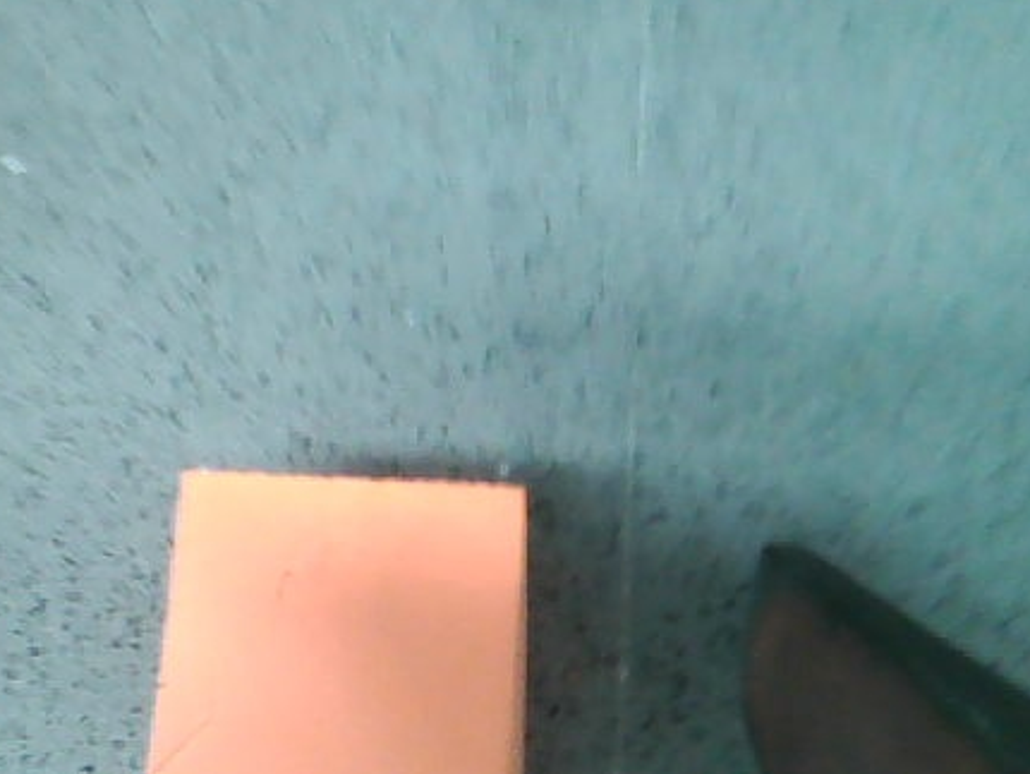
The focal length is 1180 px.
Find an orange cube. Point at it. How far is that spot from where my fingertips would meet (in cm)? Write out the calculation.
Where the fingertips would meet: pixel (374, 645), depth ≈ 11.7 cm
Orange cube: pixel (338, 732), depth ≈ 18.7 cm
Ahead = object depth − fingertip depth = 18.7 − 11.7 = 7.0 cm
Right of the fingertips ≈ -0.4 cm
Down from the fingertips ≈ 3.3 cm
Distance = √(ahead² + right² + down²) = √(7.0² + (-0.4)² + 3.3²) = 7.7 cm
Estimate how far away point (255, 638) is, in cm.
19.3
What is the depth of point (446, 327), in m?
0.27
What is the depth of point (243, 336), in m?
0.28
